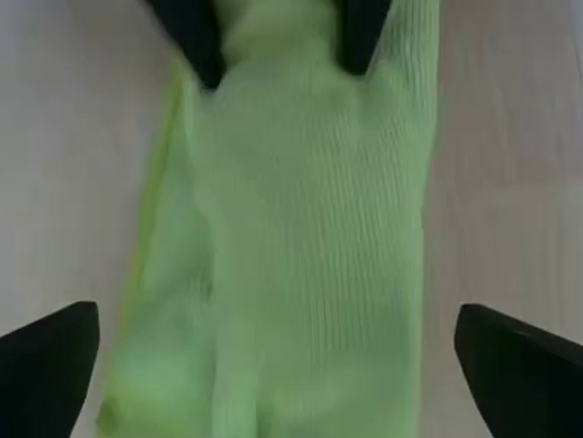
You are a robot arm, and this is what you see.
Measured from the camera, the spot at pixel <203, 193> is 14cm away.
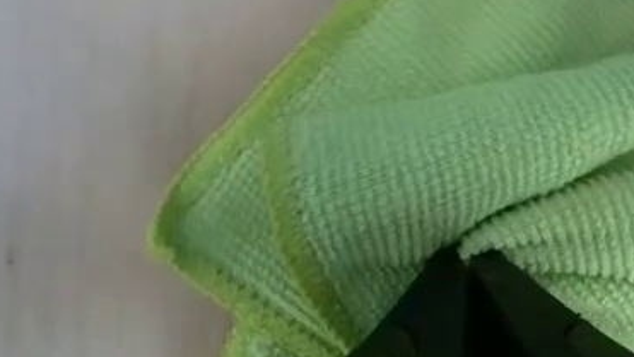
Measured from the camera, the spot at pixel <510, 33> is 10cm away.
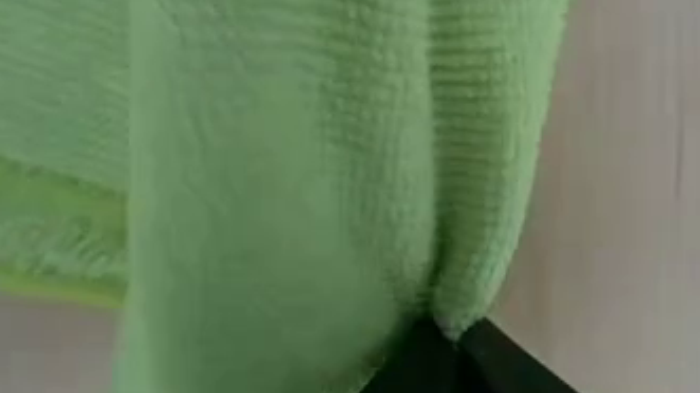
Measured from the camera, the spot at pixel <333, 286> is 10cm away.
